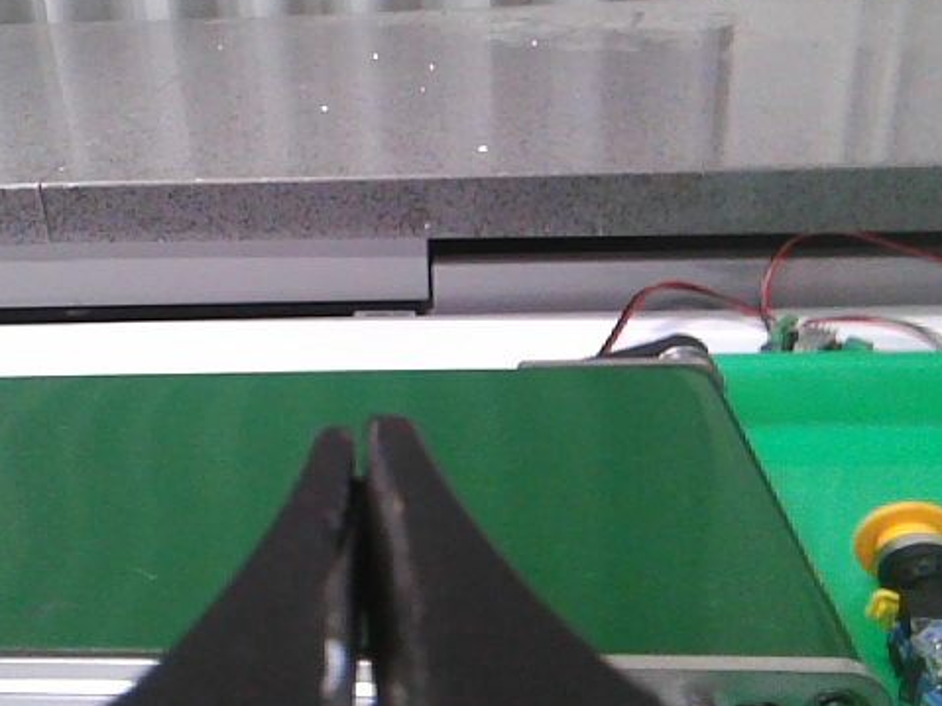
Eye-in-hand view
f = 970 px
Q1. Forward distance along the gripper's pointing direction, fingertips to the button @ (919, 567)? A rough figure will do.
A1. 179 millimetres

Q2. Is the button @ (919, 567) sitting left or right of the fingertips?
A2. right

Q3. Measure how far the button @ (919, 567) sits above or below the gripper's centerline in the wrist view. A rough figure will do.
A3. down by 155 millimetres

